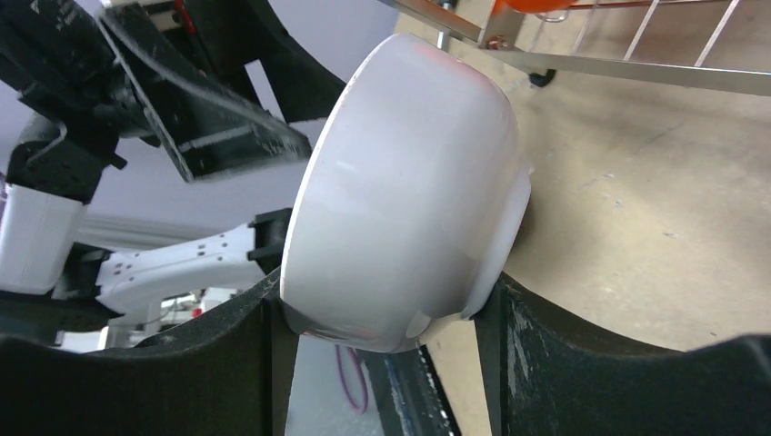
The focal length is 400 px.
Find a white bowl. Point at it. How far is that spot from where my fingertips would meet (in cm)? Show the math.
Where the fingertips would meet: pixel (388, 265), depth: about 15.0 cm
White bowl: pixel (410, 203), depth: about 9.2 cm
Forward = object depth - fingertip depth = 9.2 - 15.0 = -5.8 cm
Right of the fingertips: about 0.6 cm
Down from the fingertips: about -2.0 cm
Straight-line distance = sqrt(forward^2 + right^2 + down^2) = sqrt((-5.8)^2 + 0.6^2 + (-2.0)^2) = 6.2 cm
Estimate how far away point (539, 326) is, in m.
0.082
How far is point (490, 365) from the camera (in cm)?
11.9
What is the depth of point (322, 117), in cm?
29.9
